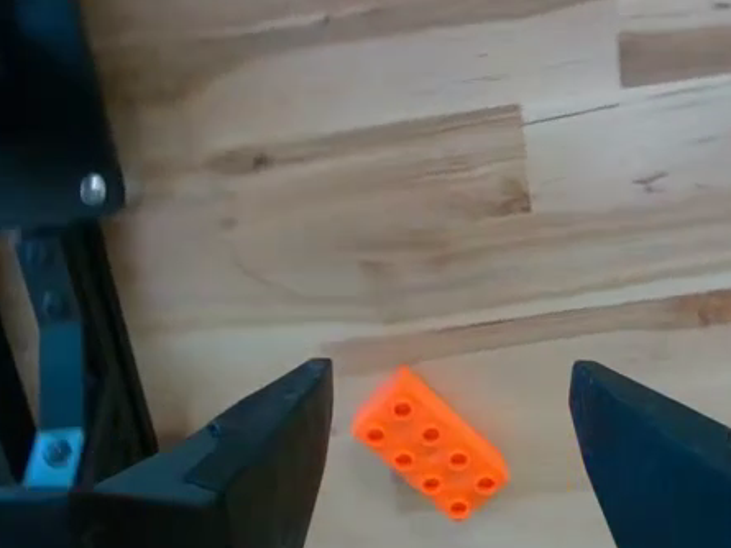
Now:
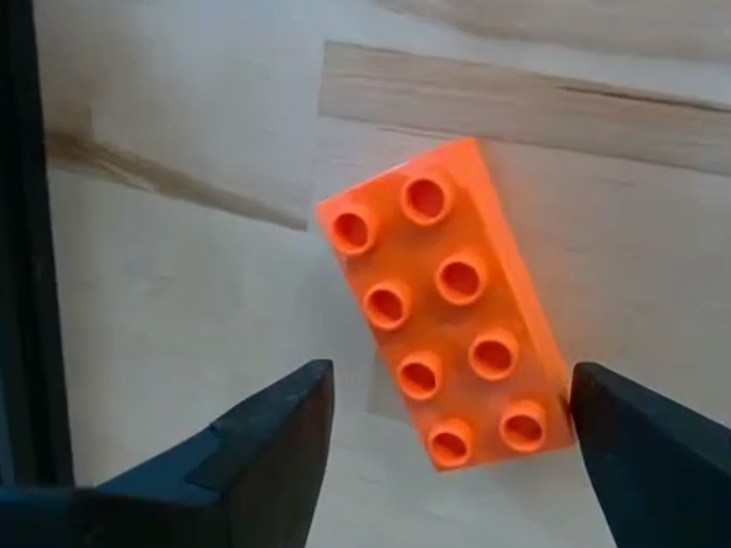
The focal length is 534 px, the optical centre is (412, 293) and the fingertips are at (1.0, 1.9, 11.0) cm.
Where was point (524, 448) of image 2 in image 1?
[488, 492]
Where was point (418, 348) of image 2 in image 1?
[425, 472]
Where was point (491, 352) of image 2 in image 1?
[457, 458]
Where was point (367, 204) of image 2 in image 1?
[377, 421]
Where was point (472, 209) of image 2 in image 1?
[421, 404]
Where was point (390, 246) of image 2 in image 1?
[394, 435]
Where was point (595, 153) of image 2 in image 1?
[467, 352]
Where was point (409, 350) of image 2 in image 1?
[422, 475]
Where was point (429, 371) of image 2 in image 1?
[435, 479]
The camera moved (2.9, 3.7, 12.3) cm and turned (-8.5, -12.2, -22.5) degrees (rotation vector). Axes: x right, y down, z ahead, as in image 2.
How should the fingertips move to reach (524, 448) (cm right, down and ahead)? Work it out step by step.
In image 1: (488, 492)
Lens distortion: small
With the camera's turn undone = (488, 492) rotated by (8.5, 12.2, 22.5) degrees = (532, 449)
Parallax in x = 532 − 524 = 8 px, too small to triangulate
Estimated depth ≈ 10.2 cm
Right of the camera = (x − centre x) × depth / focal length = (524 − 412) × 10.2 / 534 = 2.1 cm
Down from the camera = (y − centre y) × depth / focal length = (448 − 293) × 10.2 / 534 = 3.0 cm
From the fingertips = (right, down, depth) − fingertips = (2.1, 3.0, 10.2) − (1.0, 1.9, 11.0) = (1.1, 1.1, -0.8) cm
Is that point where the fingertips would close? yes
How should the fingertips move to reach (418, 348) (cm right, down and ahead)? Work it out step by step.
In image 1: (425, 472)
Lens distortion: small
With the camera's turn undone = (425, 472) rotated by (8.5, 12.2, 22.5) degrees = (482, 405)
Parallax in x = 482 − 418 = 64 px
Pixels from centre = 482 − 412 = 70 px
Depth = (focal length × move right − pixels from centre × move ahead) / parallax = (534 × 2.9 − 70 × 12.3) / 64 = (1548.6 − 861) / 64 = 687.6 / 64 = 10.7 cm
Right of the camera = (x − centre x) × depth / focal length = (418 − 412) × 10.7 / 534 = 0.1 cm
Down from the camera = (y − centre y) × depth / focal length = (348 − 293) × 10.7 / 534 = 1.1 cm
From the fingertips = (right, down, depth) − fingertips = (0.1, 1.1, 10.7) − (1.0, 1.9, 11.0) = (-0.9, -0.8, -0.3) cm
Is that point where the fingertips would close? yes
